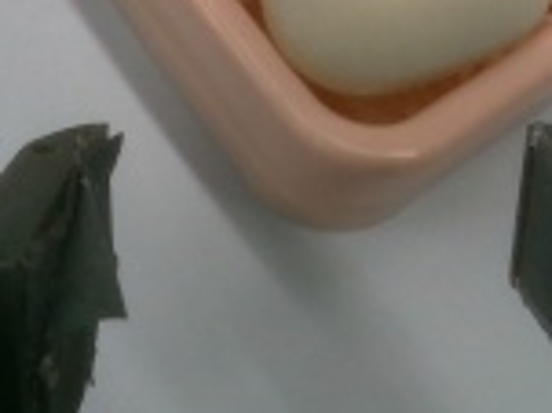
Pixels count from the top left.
the pink soap dish at [349, 177] depth (m): 0.128
pixel [217, 330] depth (m): 0.149
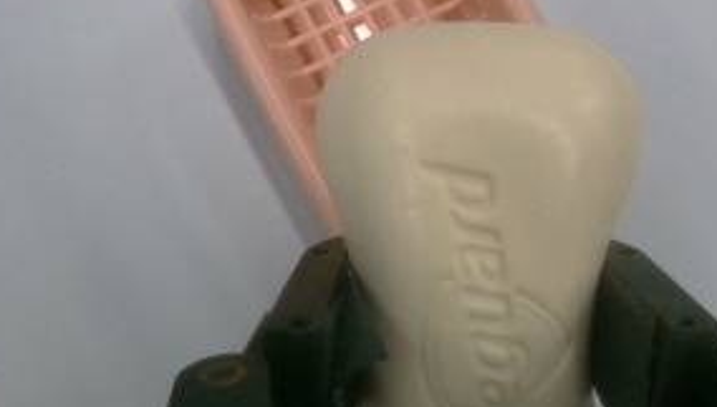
pixel [145, 319] depth (m): 0.181
the dish at [301, 13] depth (m): 0.181
